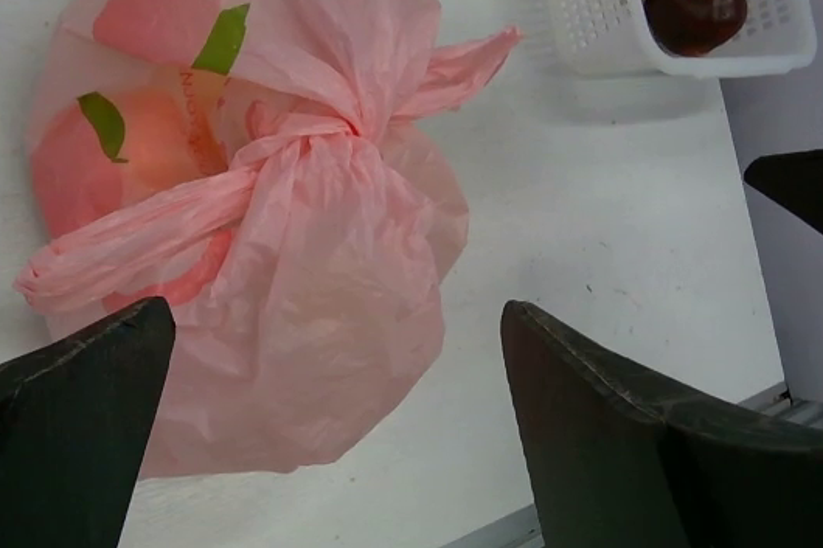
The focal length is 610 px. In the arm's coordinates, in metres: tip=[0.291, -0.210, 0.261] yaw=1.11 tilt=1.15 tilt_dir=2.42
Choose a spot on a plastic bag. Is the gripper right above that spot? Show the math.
Plastic bag: pixel (277, 197)
Going straight down, the gripper lands at: (209, 334)
Offset right in the image ~ 0.021 m
Offset up in the image ~ 0.055 m
Image right, in the arm's axes = (cos(yaw), sin(yaw)) = (cos(1.11), sin(1.11)) = (0.445, 0.896)
Image up, in the arm's axes = (-sin(yaw), cos(yaw)) = (-0.896, 0.445)
Move = offset right * image right + offset up * image up = 0.021 * (0.445, 0.896) + 0.055 * (-0.896, 0.445) = (-0.040, 0.043) m
Goal = tip + move = (0.291, -0.210) + (-0.040, 0.043) = (0.251, -0.167) m
Length of the move = sqrt((-0.040)**2 + 0.043**2) = 0.059 m
Lined up (within 0.02 m)? 0.059 >= 0.02, so no
